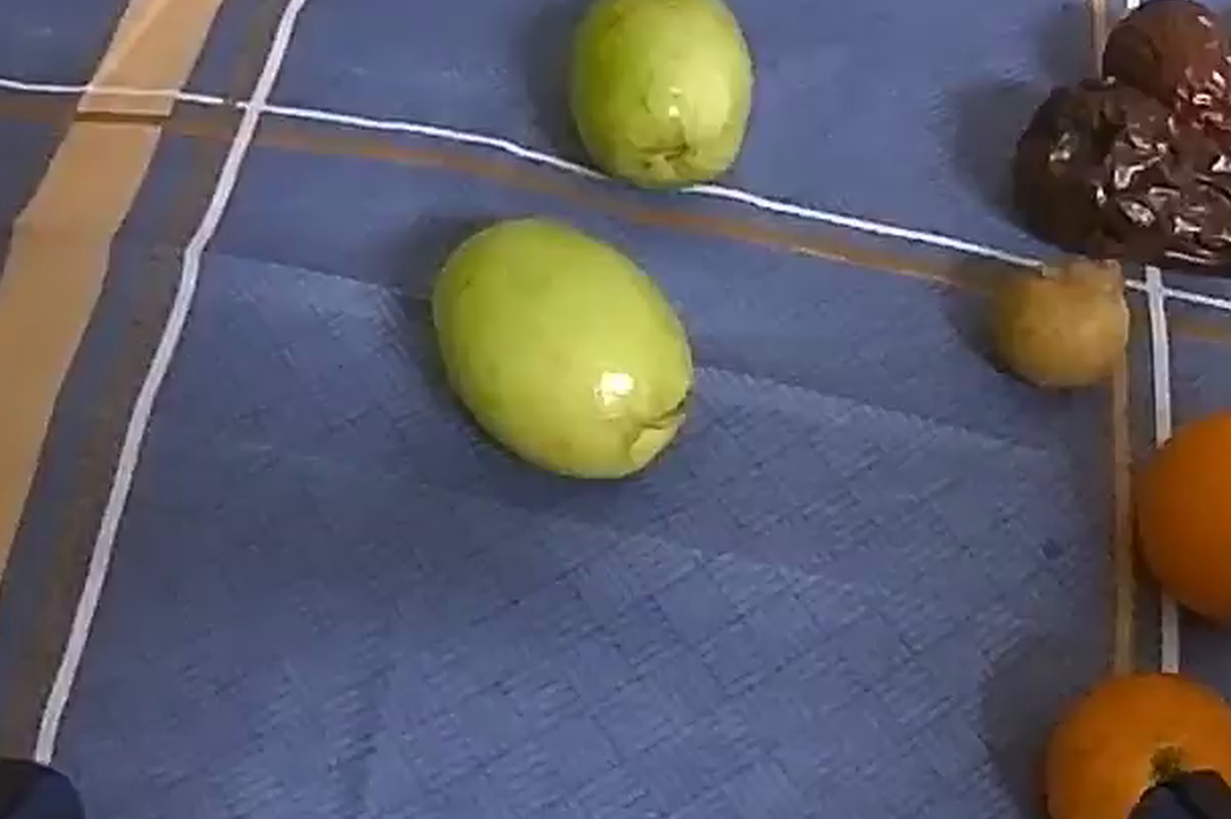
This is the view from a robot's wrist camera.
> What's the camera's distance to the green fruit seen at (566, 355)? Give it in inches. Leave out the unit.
8.2
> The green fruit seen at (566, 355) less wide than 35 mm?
No.
